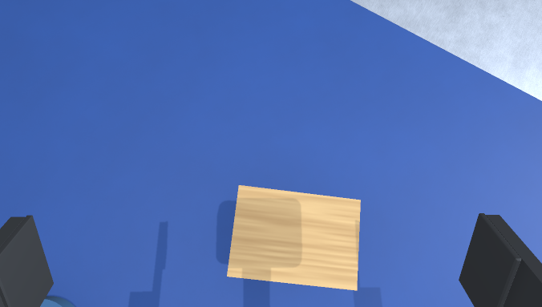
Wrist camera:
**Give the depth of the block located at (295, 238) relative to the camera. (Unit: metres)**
0.228

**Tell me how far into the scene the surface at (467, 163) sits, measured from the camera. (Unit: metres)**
0.280

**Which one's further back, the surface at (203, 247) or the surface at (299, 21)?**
surface at (299, 21)

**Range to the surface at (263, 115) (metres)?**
0.274

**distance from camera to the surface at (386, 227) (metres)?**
0.264

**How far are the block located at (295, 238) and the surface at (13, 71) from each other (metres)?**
0.216

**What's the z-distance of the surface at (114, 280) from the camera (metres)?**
0.240

